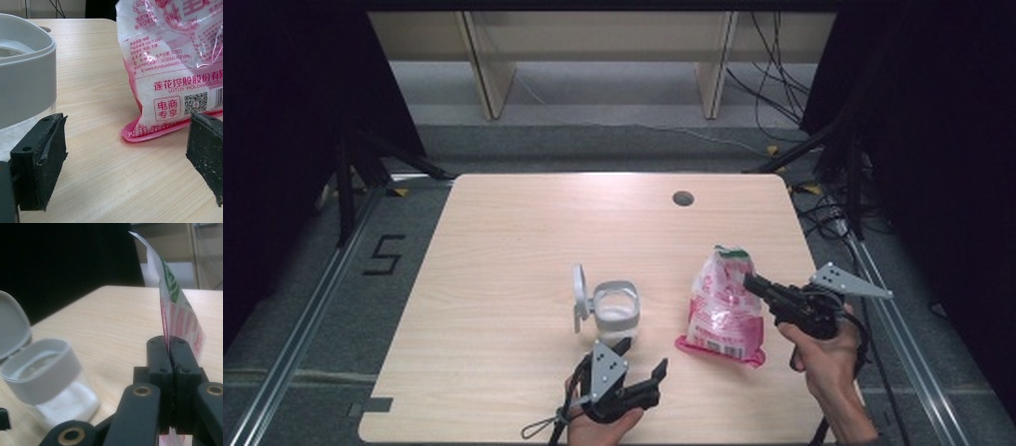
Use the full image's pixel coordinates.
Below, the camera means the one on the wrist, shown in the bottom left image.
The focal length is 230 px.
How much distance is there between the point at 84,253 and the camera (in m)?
1.203

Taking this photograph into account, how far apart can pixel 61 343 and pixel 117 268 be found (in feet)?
3.910

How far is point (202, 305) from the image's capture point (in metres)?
0.457

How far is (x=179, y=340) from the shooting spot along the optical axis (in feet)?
0.350

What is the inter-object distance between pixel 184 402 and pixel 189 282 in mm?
2241

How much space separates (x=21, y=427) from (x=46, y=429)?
4.6cm

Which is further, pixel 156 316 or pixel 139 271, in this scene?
pixel 139 271

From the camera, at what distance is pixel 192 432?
0.243ft

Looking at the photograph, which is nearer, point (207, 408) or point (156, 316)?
point (207, 408)

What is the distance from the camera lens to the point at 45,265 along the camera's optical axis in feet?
3.444

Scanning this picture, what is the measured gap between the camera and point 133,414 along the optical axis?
5.9 cm

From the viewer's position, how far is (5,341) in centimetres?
29.7

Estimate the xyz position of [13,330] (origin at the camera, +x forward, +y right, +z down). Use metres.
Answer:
(0.305, -0.123, -0.004)

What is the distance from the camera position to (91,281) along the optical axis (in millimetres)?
1255

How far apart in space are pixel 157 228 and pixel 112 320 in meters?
1.587

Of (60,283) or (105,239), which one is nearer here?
(60,283)

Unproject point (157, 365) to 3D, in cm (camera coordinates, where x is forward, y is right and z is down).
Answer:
(8.2, 1.7, 1.2)
